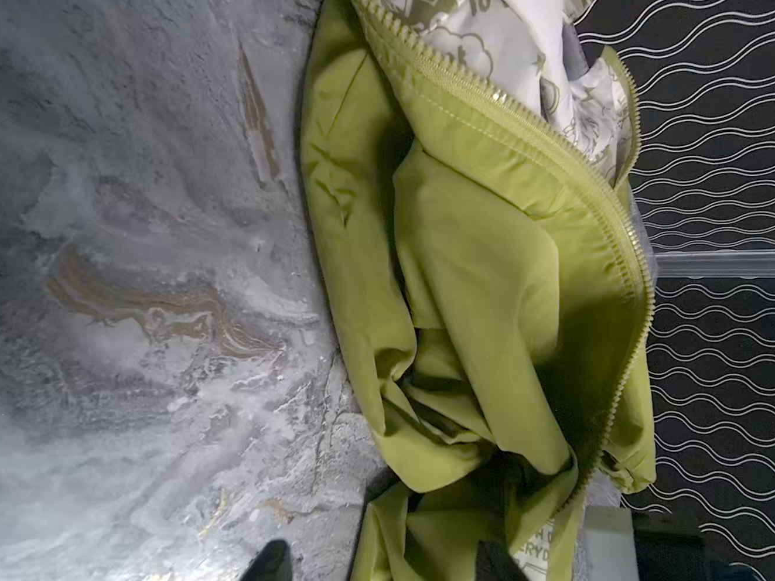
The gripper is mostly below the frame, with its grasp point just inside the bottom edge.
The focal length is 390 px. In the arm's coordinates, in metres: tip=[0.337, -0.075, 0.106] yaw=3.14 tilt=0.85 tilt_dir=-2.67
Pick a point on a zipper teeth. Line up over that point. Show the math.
Zipper teeth: at (544, 126)
Spot straight below the gripper: (213, 443)
Gap right in the image ≈ 0.106 m
Gap up in the image ≈ 0.122 m
Image right, in the arm's axes = (cos(yaw), sin(yaw)) = (cos(3.14), sin(3.14)) = (-1.000, 0.002)
Image up, in the arm's axes = (-sin(yaw), cos(yaw)) = (-0.002, -1.000)
Move = gap right × image right + gap up × image up = 0.106 × (-1.000, 0.002) + 0.122 × (-0.002, -1.000) = (-0.106, -0.122) m
Goal = tip + move = (0.337, -0.075) + (-0.106, -0.122) = (0.231, -0.197) m
Length of the move = √((-0.106)² + (-0.122)²) = 0.162 m
Lined up to begin with (within 0.02 m)? 0.162 ≥ 0.02, so no
